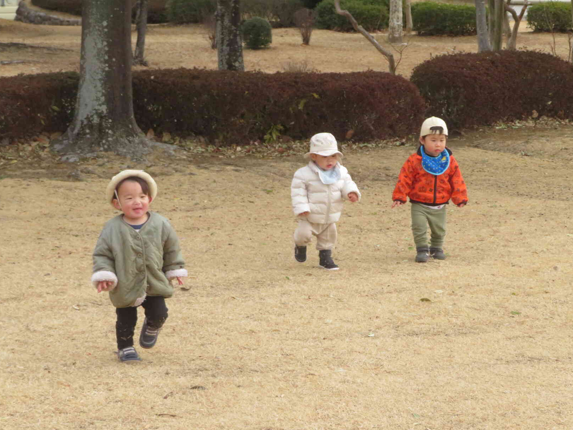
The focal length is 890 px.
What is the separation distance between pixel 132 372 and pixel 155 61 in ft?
63.8

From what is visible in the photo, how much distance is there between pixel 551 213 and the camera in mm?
8790

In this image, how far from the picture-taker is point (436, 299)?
584 centimetres

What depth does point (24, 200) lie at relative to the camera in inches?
359

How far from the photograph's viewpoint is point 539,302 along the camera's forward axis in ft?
19.0

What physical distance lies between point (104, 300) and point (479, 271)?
2.73 meters

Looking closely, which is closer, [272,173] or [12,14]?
[272,173]

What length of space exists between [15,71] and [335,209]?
51.2 feet

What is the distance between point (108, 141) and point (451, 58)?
6.15m

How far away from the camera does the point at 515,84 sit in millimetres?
14390

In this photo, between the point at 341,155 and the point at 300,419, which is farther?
the point at 341,155

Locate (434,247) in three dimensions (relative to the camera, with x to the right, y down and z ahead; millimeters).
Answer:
(1178, 258, 7040)

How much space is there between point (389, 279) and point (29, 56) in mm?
18554

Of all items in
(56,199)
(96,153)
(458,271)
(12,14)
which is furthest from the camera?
(12,14)

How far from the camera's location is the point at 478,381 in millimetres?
4400

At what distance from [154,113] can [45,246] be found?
4.86 meters

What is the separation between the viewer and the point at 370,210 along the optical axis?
29.9 ft

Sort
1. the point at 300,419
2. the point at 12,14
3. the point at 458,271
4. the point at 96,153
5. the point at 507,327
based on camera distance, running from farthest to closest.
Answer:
the point at 12,14, the point at 96,153, the point at 458,271, the point at 507,327, the point at 300,419

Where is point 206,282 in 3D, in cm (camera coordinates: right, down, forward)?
(-58, 48, 636)

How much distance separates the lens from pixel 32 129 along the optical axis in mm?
11355

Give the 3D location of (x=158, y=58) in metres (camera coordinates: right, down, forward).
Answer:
(-3.42, -4.18, 23.84)

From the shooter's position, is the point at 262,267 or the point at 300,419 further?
the point at 262,267

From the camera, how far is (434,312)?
5.57m
